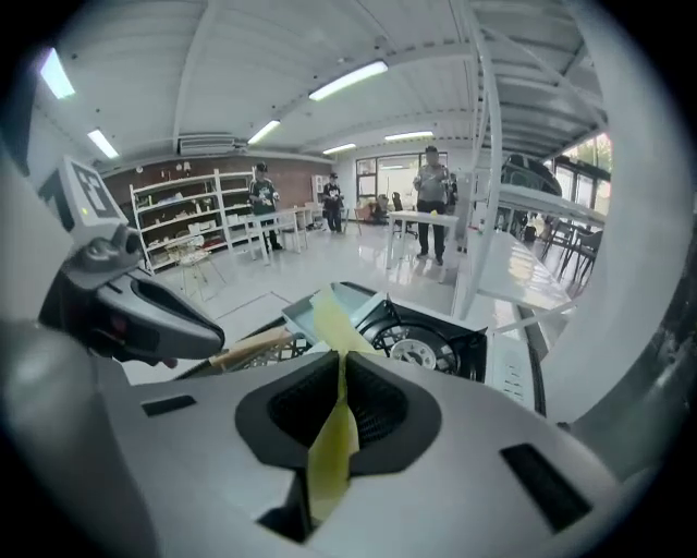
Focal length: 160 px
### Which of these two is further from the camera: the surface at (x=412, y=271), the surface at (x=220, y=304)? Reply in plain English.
Between the surface at (x=412, y=271) and the surface at (x=220, y=304), the object deeper in the scene is the surface at (x=412, y=271).

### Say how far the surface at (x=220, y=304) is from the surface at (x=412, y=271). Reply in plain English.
A straight line from the surface at (x=220, y=304) to the surface at (x=412, y=271) would be 2.43 m long.

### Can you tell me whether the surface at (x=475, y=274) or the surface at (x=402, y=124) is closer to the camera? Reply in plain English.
Comparing how far the surface at (x=475, y=274) and the surface at (x=402, y=124) are from the camera, the nearer is the surface at (x=475, y=274).

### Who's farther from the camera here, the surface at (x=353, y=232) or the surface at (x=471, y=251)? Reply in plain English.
For the surface at (x=353, y=232) versus the surface at (x=471, y=251), the deeper object is the surface at (x=353, y=232).

